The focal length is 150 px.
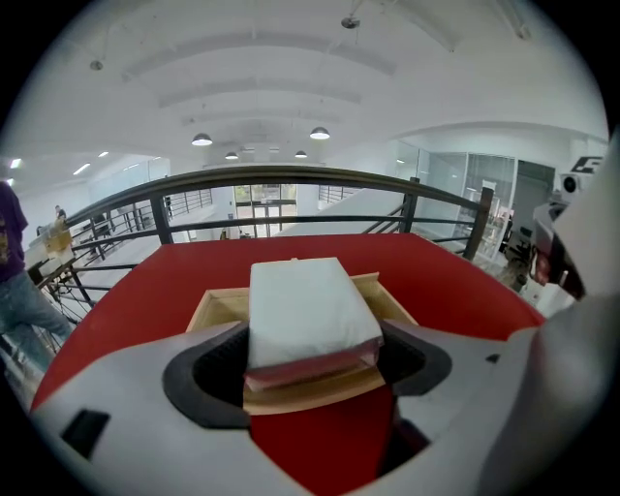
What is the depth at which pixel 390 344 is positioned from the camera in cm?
7.1

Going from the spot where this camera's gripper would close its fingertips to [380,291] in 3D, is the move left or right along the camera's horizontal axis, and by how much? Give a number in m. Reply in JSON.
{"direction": "right", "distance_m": 0.087}

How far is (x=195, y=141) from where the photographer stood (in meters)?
2.419

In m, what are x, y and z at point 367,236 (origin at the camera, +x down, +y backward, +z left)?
(-0.052, -0.604, -0.242)

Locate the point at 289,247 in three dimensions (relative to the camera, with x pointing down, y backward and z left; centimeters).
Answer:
(-0.5, -49.5, 7.7)

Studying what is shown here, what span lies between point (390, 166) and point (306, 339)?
410.6 cm

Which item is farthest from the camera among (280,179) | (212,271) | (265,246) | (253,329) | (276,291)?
(280,179)

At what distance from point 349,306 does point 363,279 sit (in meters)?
0.101

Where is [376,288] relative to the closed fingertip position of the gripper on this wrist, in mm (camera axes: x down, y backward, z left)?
(2, -81, -83)

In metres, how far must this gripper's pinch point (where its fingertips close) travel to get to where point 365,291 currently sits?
0.105

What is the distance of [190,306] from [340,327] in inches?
11.96

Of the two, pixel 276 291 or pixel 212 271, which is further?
pixel 212 271

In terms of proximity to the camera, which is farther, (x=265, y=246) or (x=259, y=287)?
(x=265, y=246)

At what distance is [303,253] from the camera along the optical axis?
45.5 centimetres

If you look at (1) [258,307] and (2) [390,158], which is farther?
(2) [390,158]

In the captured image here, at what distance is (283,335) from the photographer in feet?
0.253

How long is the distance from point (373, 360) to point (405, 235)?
699mm

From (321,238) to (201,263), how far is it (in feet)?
1.400

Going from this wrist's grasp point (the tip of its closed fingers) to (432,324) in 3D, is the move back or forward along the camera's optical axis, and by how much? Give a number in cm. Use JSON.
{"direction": "forward", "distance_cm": 9.0}

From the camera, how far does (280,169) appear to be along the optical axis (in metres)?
0.571

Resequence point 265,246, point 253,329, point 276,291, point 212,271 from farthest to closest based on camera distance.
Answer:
point 265,246 > point 212,271 > point 276,291 > point 253,329

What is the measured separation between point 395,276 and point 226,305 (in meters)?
0.369

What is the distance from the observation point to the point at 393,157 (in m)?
2.937

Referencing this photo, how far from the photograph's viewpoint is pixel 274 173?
1.867 ft

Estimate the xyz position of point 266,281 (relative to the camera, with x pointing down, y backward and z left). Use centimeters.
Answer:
(2.5, -10.8, 3.4)

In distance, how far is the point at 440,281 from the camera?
311 millimetres

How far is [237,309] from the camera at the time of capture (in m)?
0.157
